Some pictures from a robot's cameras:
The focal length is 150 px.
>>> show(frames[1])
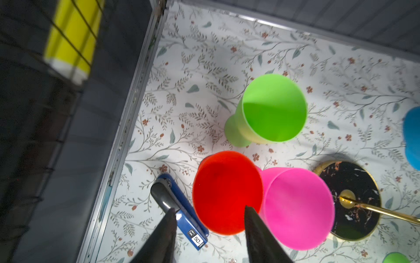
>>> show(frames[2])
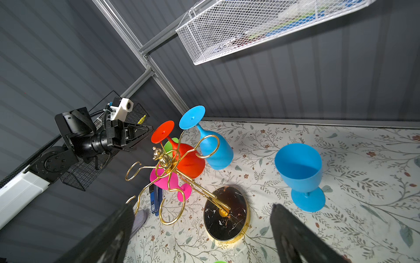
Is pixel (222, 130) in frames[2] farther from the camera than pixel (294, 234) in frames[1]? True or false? true
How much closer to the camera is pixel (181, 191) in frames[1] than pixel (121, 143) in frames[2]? 68 mm
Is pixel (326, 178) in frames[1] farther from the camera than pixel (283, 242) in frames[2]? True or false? true
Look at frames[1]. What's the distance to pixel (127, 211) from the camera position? about 307 mm
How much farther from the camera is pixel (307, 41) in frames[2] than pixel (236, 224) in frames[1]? 209 mm
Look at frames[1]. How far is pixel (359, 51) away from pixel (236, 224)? about 526 mm
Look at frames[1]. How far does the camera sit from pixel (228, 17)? about 388 mm
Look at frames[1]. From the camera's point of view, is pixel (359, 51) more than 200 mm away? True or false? true
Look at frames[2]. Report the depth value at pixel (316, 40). about 372 mm
